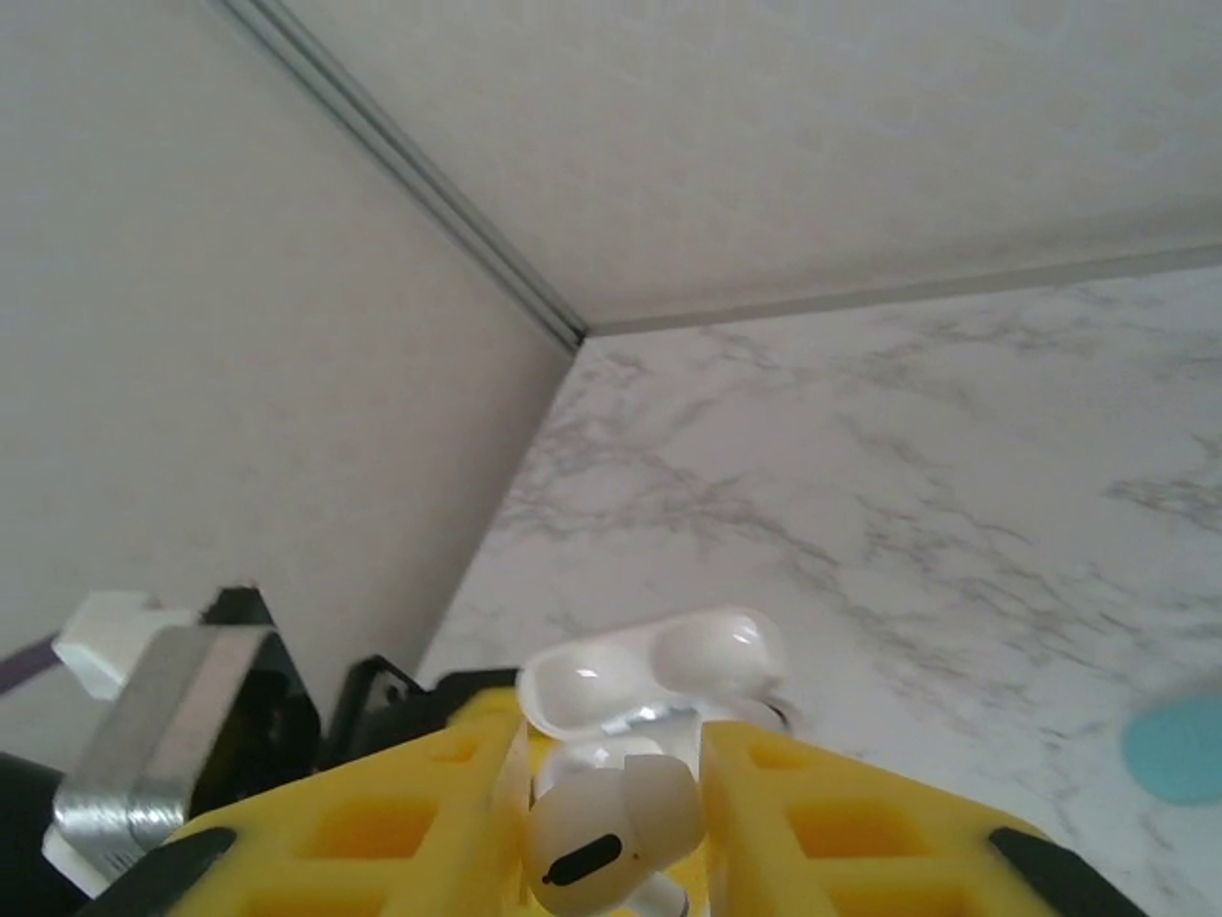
farther of the earbud at x=608, y=826 and the white charging case at x=617, y=679: the white charging case
the white charging case at x=617, y=679 maximum length: 2.4 inches
the white charging case at x=617, y=679 real width: 0.8 inches
